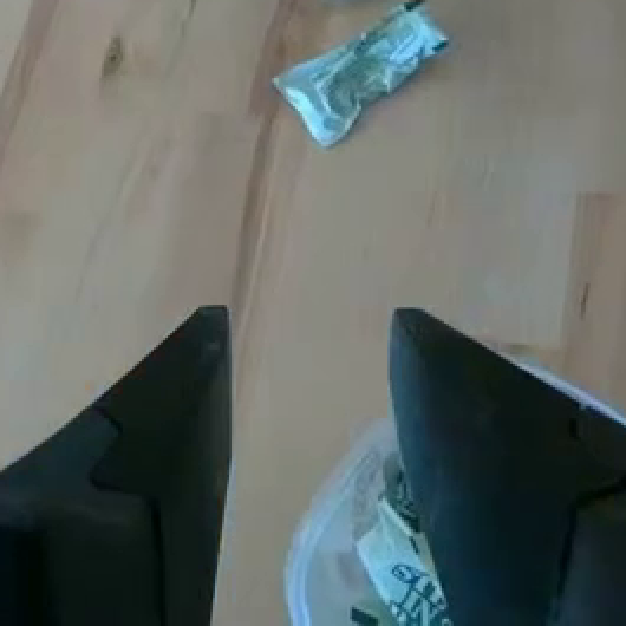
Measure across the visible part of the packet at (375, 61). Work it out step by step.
True span ≈ 5.2 cm
Edge pixels: (301, 113), (433, 22)
Span in the image = √((433 - 301)² + (113 - 22)²) = 160 px
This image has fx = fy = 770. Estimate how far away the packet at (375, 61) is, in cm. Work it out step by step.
Distance = focal length × true span / span in the image = 770 × 5.2 / 160 = 25.0 cm
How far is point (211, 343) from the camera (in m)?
0.092
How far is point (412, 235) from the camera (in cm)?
23.8
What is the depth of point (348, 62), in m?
0.257
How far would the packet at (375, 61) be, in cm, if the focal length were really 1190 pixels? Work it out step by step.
Distance = focal length × true span / span in the image = 1190 × 5.2 / 160 = 38.7 cm
